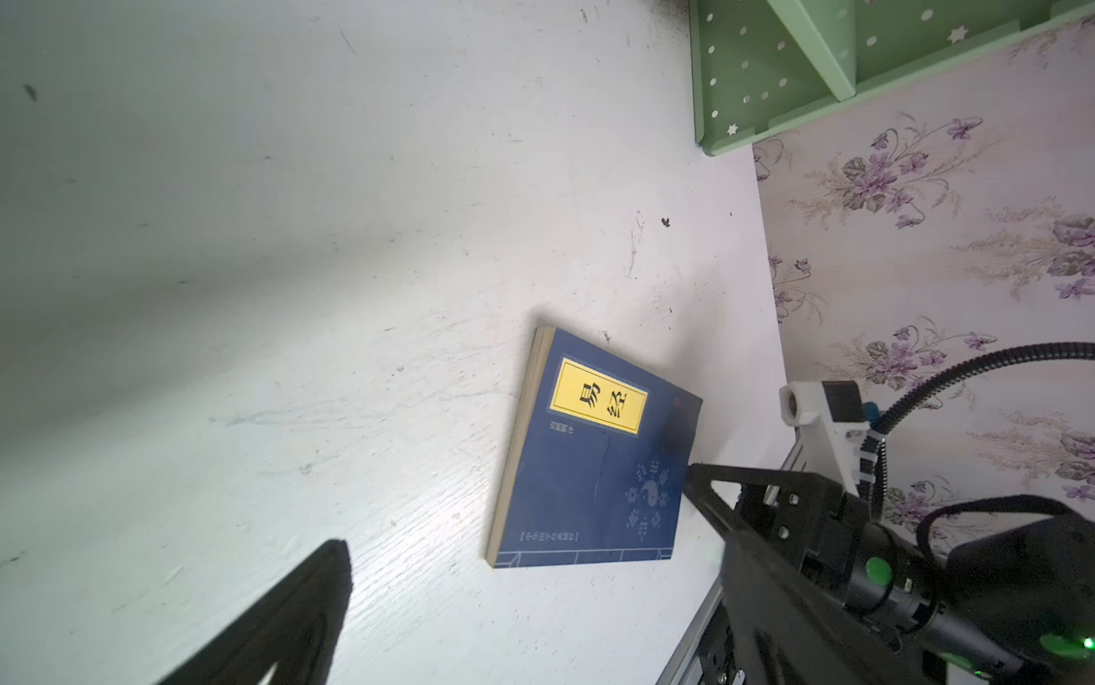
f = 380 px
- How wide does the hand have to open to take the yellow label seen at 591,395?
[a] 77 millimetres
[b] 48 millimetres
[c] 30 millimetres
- c
